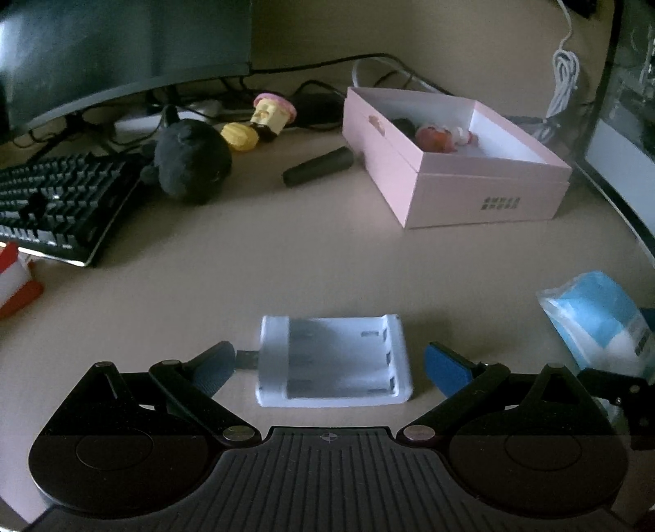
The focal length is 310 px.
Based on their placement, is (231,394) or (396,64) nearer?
(231,394)

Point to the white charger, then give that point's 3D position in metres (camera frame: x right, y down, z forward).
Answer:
(334, 362), at (0.003, 0.043, 0.142)

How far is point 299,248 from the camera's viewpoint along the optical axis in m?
0.223

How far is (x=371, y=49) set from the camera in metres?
0.361

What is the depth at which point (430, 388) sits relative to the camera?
0.154 m

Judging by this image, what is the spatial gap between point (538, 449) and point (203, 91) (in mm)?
530

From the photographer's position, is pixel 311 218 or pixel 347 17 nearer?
pixel 311 218

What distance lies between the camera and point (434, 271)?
21.4 centimetres

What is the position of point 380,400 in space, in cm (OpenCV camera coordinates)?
(2.5, 6.2, 13.9)

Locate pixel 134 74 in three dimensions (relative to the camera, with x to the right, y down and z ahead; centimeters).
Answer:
(-23.8, -24.2, 26.1)

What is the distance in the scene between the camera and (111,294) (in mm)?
183

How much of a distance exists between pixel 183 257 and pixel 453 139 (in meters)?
0.351

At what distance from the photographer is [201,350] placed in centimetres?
16.3

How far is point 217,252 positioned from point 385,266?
12.2 cm

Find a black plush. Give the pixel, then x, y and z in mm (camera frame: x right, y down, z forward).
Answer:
(190, 162), at (-109, -87, 216)

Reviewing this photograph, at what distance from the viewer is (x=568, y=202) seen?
0.314 metres

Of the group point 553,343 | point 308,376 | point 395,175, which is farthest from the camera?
point 395,175

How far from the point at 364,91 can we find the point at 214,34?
0.190 metres

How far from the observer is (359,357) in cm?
14.5
